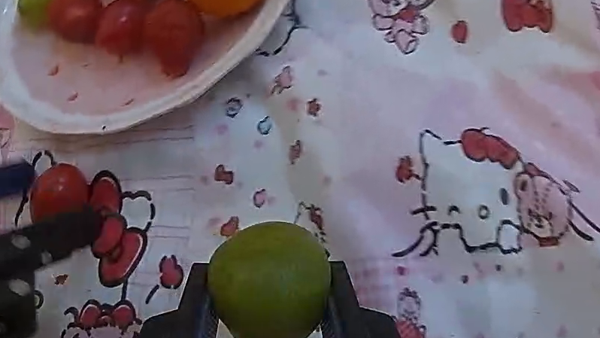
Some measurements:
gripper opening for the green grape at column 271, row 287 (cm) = 3
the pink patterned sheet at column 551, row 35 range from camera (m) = 0.17
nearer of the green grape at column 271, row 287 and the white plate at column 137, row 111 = green grape
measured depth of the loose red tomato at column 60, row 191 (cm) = 20
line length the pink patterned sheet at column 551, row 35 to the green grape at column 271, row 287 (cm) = 16
